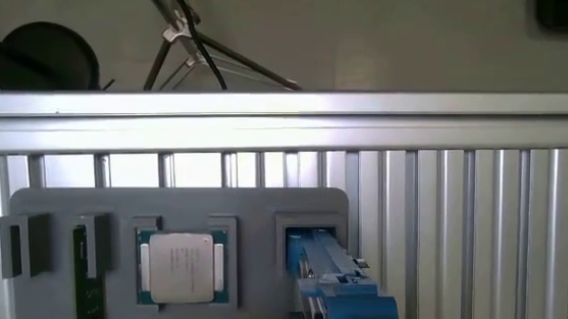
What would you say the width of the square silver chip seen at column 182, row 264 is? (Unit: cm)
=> 4 centimetres
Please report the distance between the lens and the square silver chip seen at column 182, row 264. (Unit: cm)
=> 25 centimetres
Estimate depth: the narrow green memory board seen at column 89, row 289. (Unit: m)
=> 0.23 metres
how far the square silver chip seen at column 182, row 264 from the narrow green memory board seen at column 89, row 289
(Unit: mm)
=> 54 millimetres
